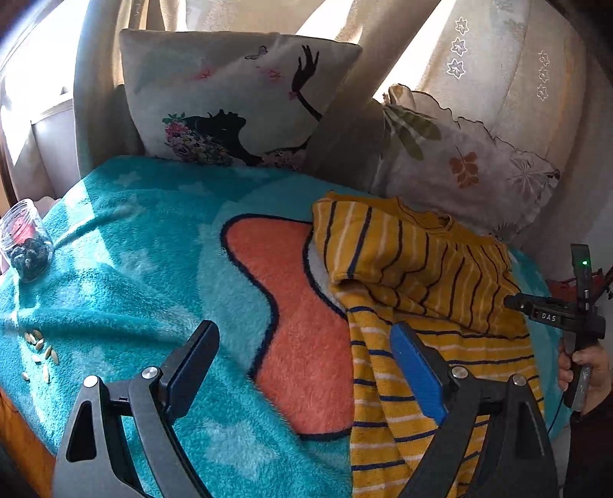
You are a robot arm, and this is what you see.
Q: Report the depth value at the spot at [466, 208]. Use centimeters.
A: Somewhere near 39.6cm.
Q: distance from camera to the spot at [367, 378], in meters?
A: The camera is 0.183m from the spot at [367, 378].
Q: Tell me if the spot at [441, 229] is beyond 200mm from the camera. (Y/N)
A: Y
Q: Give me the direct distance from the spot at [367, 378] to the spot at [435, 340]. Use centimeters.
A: I get 10.3cm.
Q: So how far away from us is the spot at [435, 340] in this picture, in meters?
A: The camera is 0.226m from the spot at [435, 340].
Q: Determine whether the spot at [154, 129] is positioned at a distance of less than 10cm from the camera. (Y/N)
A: N
